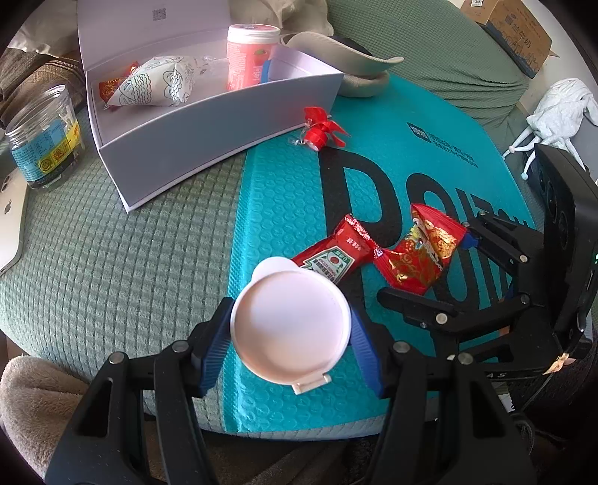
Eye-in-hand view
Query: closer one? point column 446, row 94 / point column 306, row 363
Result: Point column 306, row 363
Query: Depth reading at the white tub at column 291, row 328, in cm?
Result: 10.6 cm
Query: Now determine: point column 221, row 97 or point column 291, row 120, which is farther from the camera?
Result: Point column 291, row 120
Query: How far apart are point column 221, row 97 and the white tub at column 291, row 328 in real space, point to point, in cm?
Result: 14.3 cm
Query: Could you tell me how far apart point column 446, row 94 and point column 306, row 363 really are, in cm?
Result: 78.5 cm
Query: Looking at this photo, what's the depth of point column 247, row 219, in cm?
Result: 15.4 cm
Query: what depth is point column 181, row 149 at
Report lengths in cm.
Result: 13.3 cm
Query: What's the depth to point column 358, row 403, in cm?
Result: 11.1 cm
